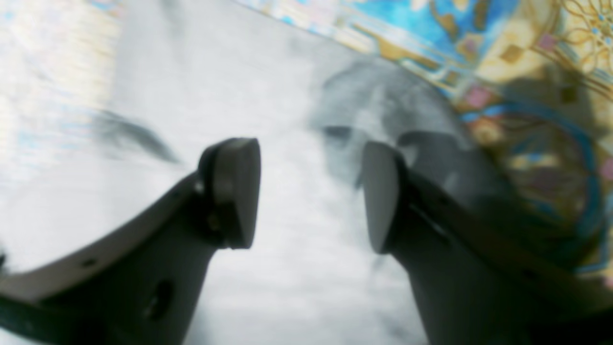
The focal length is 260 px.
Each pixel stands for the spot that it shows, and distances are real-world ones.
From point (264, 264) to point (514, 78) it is 0.203 metres.
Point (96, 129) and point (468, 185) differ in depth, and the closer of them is point (468, 185).
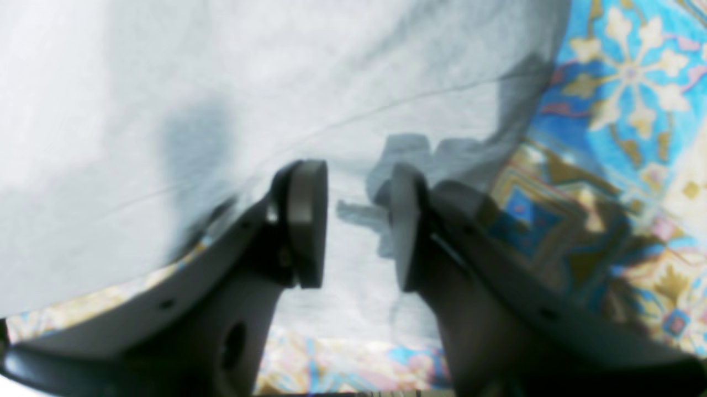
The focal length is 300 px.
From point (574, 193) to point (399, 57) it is 0.124 metres.
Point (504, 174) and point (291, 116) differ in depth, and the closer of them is point (504, 174).
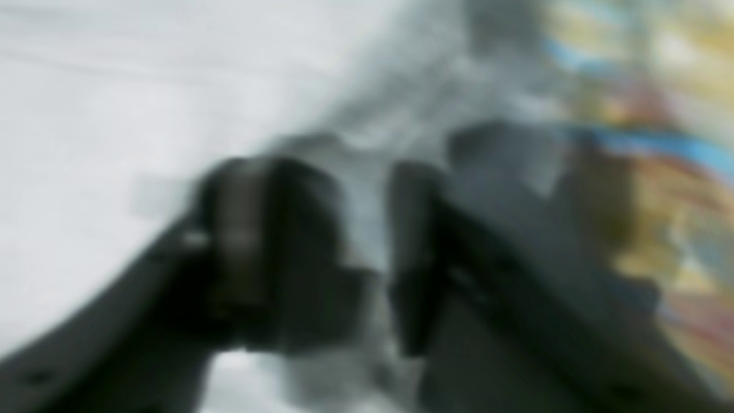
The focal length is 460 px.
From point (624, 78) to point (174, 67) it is 0.118 metres.
